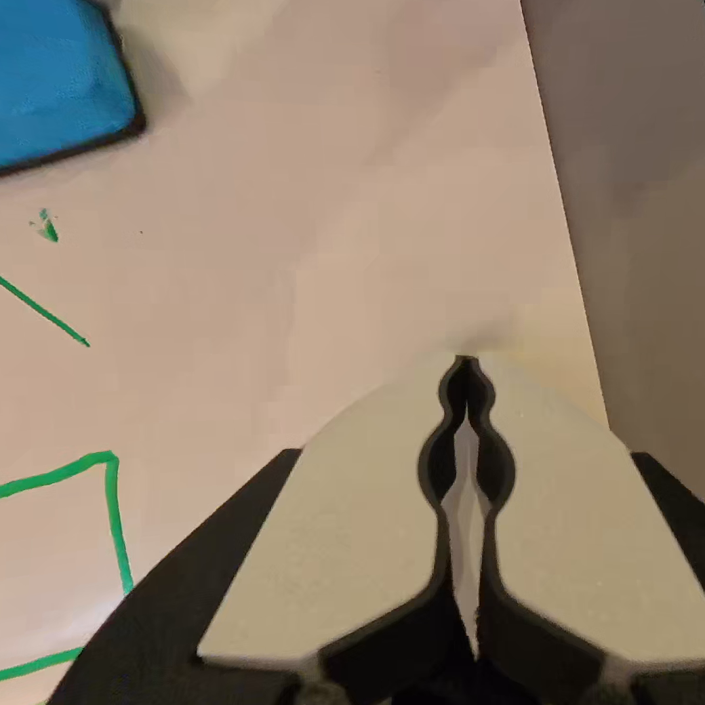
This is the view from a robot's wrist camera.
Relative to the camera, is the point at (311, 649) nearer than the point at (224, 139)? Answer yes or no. yes
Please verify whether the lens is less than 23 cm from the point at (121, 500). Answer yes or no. yes
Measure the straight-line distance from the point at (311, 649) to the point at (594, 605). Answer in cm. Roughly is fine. Best guess: 3 cm.
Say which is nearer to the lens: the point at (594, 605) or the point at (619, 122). I'd say the point at (594, 605).
